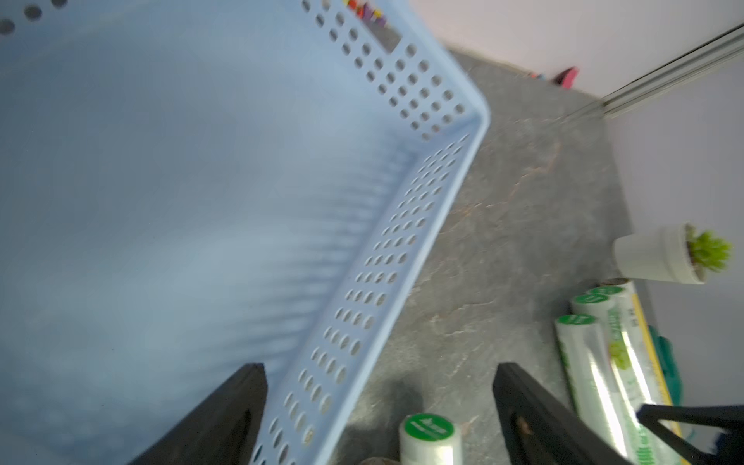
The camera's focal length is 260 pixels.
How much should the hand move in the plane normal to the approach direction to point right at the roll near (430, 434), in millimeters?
43 mm to the right; 133 mm down
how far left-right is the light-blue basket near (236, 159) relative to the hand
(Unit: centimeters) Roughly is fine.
11 cm to the left
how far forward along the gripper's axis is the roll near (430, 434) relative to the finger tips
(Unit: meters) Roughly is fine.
0.05 m
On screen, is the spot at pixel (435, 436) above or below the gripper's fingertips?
below
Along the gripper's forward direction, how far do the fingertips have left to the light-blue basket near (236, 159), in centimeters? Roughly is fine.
14 cm
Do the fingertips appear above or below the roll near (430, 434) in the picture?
above
